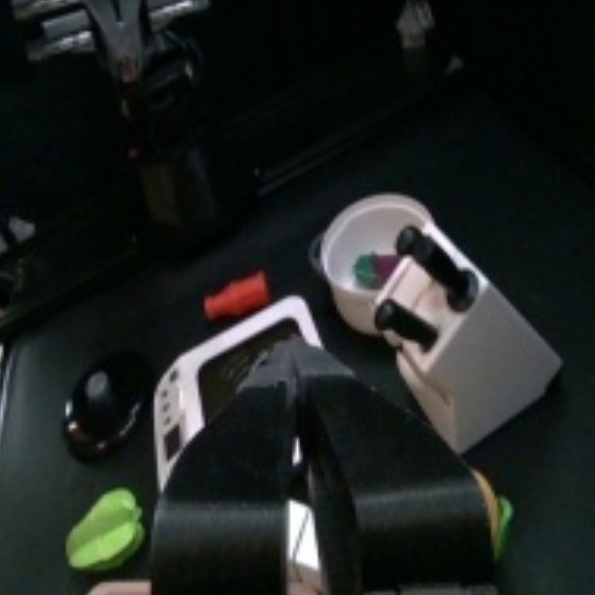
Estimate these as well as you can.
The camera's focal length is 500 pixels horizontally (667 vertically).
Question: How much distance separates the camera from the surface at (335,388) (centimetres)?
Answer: About 10.8 centimetres from the camera.

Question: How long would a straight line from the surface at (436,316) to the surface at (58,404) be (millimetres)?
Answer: About 456 millimetres.

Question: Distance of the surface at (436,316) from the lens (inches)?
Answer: 14.4 inches.

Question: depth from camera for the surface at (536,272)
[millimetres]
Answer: 518 millimetres.

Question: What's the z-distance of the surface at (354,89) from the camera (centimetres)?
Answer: Looks like 81.4 centimetres.

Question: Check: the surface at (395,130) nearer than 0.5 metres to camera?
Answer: No.

